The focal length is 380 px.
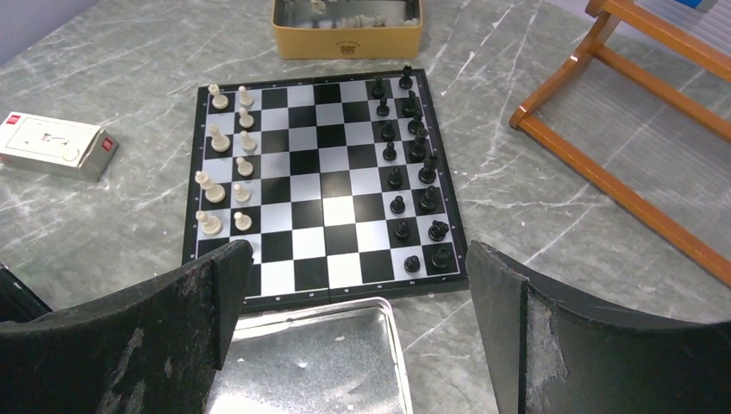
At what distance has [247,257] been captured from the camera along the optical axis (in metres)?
0.152

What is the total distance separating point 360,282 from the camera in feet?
1.180

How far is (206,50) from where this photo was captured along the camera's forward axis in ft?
1.663

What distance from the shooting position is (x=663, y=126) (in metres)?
0.463

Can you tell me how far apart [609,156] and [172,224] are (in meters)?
0.506

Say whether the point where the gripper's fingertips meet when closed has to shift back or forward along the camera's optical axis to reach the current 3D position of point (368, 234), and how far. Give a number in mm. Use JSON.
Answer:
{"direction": "forward", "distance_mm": 231}

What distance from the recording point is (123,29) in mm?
521

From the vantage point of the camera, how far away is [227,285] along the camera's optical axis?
0.414ft

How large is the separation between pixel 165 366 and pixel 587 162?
1.470 ft

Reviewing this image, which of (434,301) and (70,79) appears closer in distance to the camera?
(434,301)

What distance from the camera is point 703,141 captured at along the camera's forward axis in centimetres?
45.4

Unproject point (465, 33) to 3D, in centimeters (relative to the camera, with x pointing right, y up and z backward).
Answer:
(13.3, 24.4, -52.9)

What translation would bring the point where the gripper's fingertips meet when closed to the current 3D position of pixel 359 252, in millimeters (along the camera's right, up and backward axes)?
(-7, -28, -223)

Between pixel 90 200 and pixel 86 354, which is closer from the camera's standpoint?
pixel 86 354

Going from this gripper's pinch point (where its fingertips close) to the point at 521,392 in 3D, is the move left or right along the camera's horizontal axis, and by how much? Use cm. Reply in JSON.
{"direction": "right", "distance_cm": 4.4}

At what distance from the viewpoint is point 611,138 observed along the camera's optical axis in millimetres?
455

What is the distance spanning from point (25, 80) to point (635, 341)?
671mm

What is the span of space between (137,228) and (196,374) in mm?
354

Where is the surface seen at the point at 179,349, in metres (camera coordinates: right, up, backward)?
(-0.050, -0.038, -0.096)

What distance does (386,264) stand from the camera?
36.8 cm

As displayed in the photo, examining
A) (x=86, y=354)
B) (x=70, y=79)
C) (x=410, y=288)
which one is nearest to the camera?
(x=86, y=354)

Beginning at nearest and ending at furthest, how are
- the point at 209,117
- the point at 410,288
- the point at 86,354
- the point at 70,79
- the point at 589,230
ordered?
the point at 86,354
the point at 410,288
the point at 589,230
the point at 209,117
the point at 70,79

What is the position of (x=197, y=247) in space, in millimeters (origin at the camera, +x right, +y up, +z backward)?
(-174, -43, -372)

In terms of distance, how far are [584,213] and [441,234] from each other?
6.82 inches

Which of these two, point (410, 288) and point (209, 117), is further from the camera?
point (209, 117)

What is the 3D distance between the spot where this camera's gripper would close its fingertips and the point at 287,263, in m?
0.233

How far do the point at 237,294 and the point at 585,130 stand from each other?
0.466m
